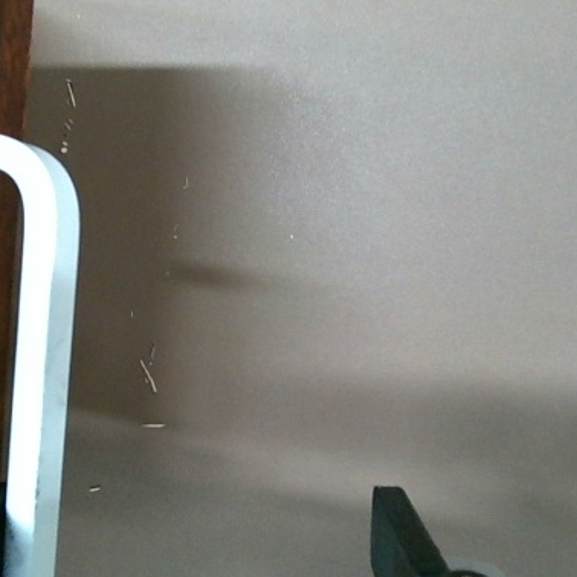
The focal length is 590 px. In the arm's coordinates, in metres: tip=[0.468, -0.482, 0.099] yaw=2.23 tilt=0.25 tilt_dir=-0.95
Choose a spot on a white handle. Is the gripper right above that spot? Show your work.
White handle: pixel (51, 206)
Spot straight below the gripper: (274, 392)
Gap right in the picture ≈ -0.020 m
Gap up in the picture ≈ 0.080 m
Picture right, in the arm's axes = (cos(yaw), sin(yaw)) = (cos(2.23), sin(2.23)) = (-0.612, 0.790)
Picture up, in the arm's axes = (-sin(yaw), cos(yaw)) = (-0.790, -0.612)
Move = gap right · picture right + gap up · picture up = -0.020 · (-0.612, 0.790) + 0.080 · (-0.790, -0.612) = (-0.051, -0.065) m
New position = tip + move = (0.468, -0.482) + (-0.051, -0.065) = (0.417, -0.547) m
Length of the move = √((-0.051)² + (-0.065)²) = 0.083 m
Lined up (within 0.02 m)? 0.083 ≥ 0.02, so no
